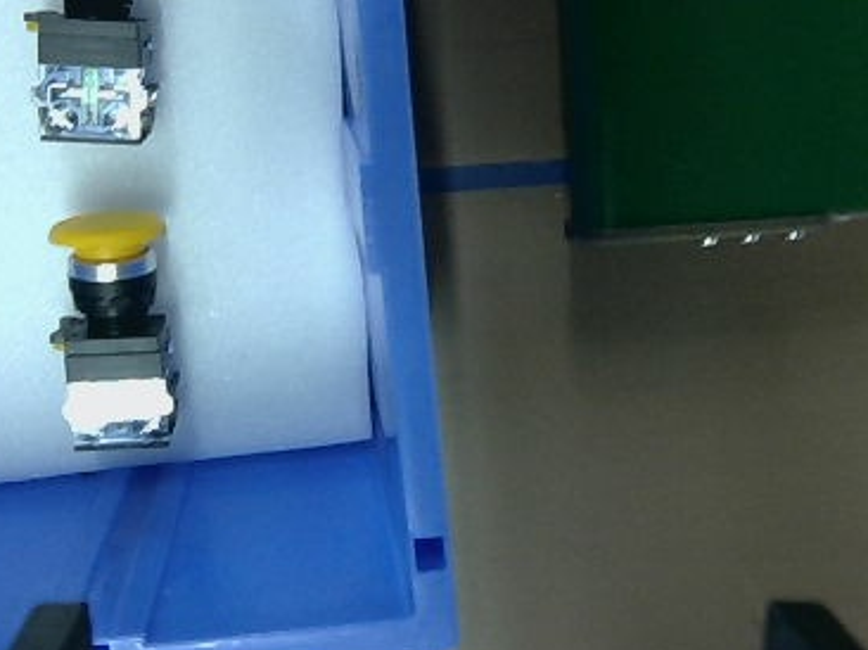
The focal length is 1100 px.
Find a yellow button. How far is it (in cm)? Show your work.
Location: (117, 236)
Edge pixels: (50, 237), (160, 237)
Size in the image = 160 - 50 = 110 px
True size: about 3.5 cm
Distance from the camera = focal length * true size / size in the image = 1100 * 3.5 / 110 = 35.0 cm
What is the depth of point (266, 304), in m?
0.397
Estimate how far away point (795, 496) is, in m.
0.452
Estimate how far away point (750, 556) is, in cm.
45.7
